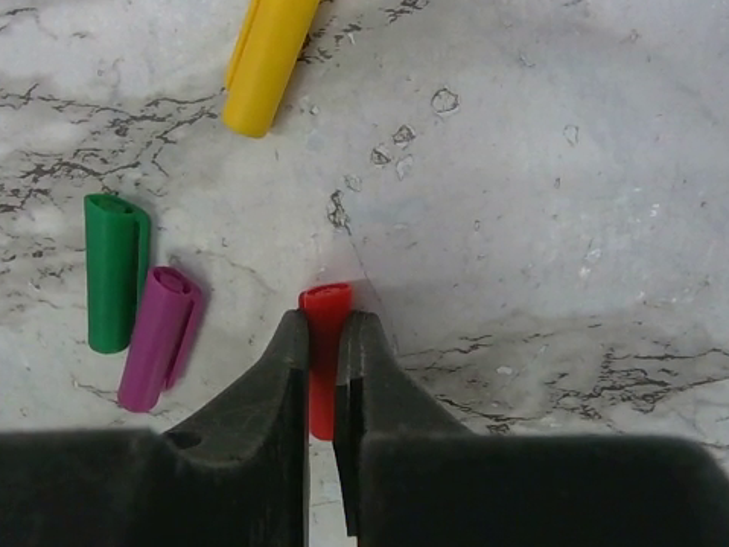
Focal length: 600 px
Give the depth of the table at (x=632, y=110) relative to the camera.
12.6 cm.

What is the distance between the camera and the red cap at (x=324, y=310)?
14.2 cm.

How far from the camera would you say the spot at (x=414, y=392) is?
9.4 cm.

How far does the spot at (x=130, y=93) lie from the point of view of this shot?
14.0 cm.

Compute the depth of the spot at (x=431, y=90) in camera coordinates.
13.1 cm.

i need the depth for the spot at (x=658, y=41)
12.1 cm.

